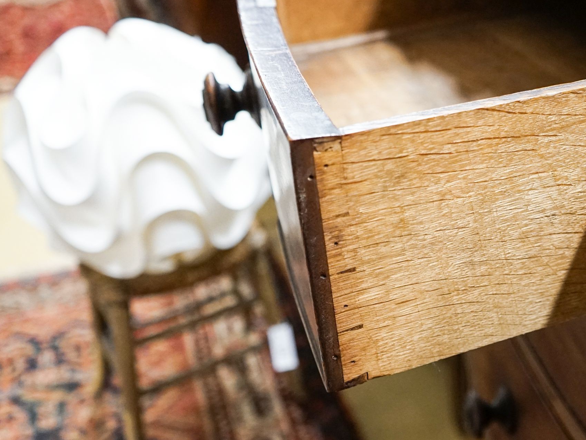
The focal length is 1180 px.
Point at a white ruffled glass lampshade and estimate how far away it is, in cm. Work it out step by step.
Position in the image: (132, 150)
Opposite edges: (35, 63), (238, 241)
Size in pixels = √((238 − 35)² + (241 − 63)²) = 270 px
True size ≈ 33.5 cm
Depth = focal length × true size / size in pixels = 1180 × 33.5 / 270 = 146.4 cm
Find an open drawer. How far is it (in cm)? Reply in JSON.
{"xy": [453, 133], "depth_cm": 78.9}
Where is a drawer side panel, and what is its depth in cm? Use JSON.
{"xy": [501, 216], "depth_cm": 82.4}
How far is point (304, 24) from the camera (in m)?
1.171
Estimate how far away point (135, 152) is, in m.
1.436
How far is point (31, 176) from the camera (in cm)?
145.3
